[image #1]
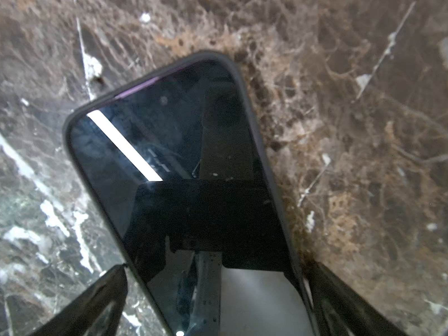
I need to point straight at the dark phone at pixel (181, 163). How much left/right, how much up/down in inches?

0.6 inches to the left and 2.0 inches up in the end effector's frame.

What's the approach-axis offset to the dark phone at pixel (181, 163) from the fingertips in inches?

I'd say 0.6 inches.

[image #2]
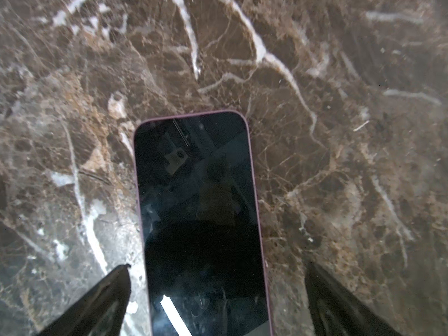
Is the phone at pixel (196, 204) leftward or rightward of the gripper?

From what I can see, left.

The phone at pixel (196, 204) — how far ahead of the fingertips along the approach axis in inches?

Still 1.4 inches.

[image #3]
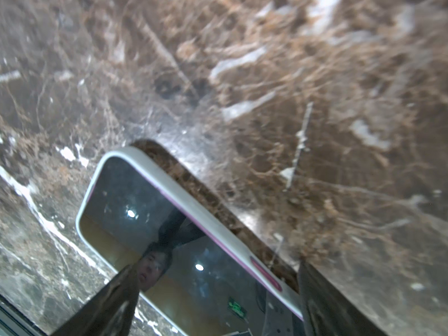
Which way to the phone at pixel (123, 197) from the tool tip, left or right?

left

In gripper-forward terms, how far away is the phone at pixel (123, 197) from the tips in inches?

About 1.1 inches.

